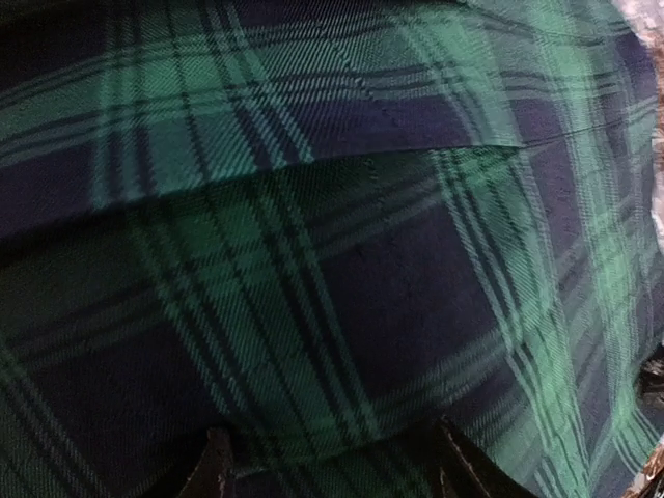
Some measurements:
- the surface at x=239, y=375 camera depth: 7.4 cm.
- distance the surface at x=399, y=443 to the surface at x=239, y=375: 4.5 cm.
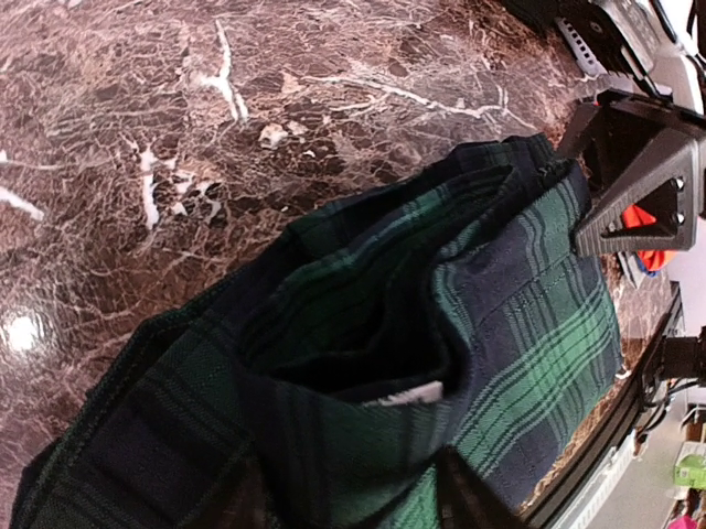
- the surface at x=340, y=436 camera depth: 7.4 cm.
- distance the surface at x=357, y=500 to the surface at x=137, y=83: 20.1 cm.
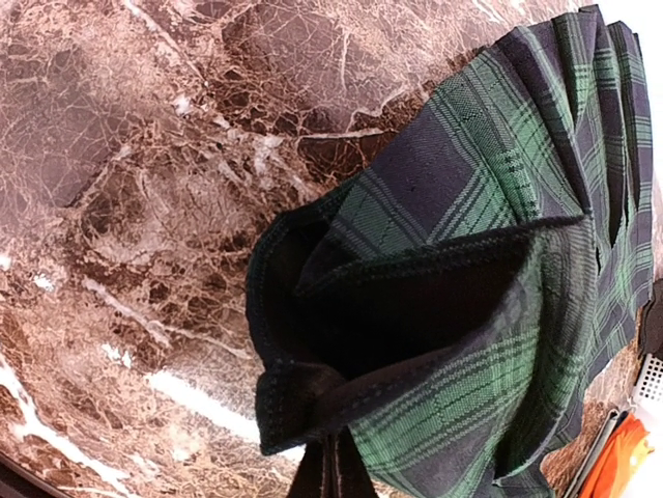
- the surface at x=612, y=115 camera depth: 22.4 cm.
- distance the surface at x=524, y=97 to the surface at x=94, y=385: 28.5 cm.
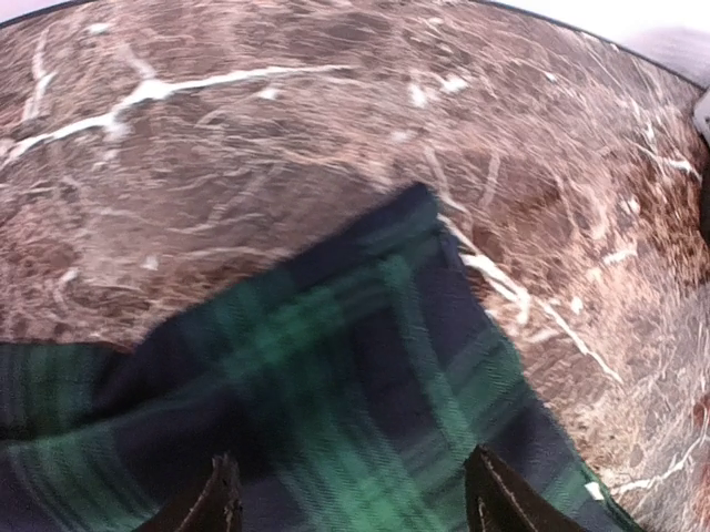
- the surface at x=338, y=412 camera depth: 13.7 cm.
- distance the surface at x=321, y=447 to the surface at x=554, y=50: 31.1 cm.
